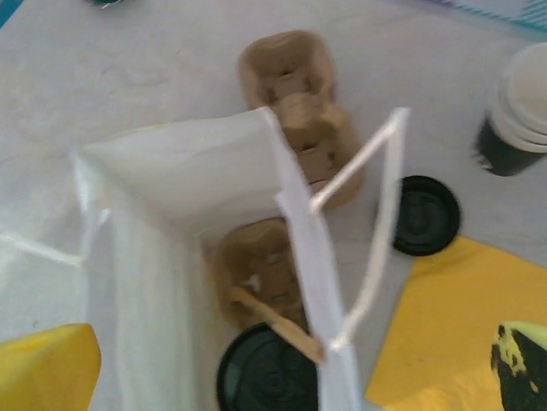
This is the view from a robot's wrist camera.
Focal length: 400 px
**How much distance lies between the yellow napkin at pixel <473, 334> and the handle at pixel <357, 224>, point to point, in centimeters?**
16.5 cm

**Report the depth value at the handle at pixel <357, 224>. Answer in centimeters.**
45.8 cm

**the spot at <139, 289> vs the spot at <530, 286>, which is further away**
The spot at <530, 286>

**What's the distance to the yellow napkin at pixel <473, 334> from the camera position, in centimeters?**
40.1 cm

